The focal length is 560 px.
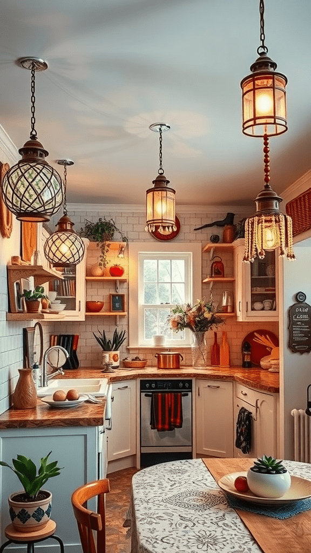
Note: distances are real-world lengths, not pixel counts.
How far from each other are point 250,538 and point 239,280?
432 cm

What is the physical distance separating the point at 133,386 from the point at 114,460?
2.45 feet

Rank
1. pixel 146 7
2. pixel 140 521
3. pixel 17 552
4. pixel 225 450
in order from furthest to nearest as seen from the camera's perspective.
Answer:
pixel 225 450, pixel 17 552, pixel 146 7, pixel 140 521

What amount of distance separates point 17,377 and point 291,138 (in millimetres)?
2629

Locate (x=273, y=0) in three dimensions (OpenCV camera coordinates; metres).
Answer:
(0.49, -1.15, 2.34)

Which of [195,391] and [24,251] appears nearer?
[24,251]

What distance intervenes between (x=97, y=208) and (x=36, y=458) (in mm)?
3504

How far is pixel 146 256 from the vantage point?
21.4ft

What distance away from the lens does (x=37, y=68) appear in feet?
9.66

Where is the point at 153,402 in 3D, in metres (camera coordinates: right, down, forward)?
(-0.02, 1.26, 5.62)

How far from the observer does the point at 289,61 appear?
2.92m

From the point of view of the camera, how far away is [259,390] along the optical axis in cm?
488

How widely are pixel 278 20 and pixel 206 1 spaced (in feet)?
1.22

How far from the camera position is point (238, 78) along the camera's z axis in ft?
10.2

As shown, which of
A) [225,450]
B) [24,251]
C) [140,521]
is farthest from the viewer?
[225,450]

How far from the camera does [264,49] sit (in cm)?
199

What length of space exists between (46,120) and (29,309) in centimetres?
130

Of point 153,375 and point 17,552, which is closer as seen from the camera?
point 17,552

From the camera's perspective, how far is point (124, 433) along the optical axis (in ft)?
18.3

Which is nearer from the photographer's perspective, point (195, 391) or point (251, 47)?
point (251, 47)

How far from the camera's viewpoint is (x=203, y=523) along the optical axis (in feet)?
6.49

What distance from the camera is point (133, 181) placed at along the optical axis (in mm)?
5344

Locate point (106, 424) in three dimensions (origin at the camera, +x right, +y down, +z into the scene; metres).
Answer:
(-0.41, 1.24, 4.71)
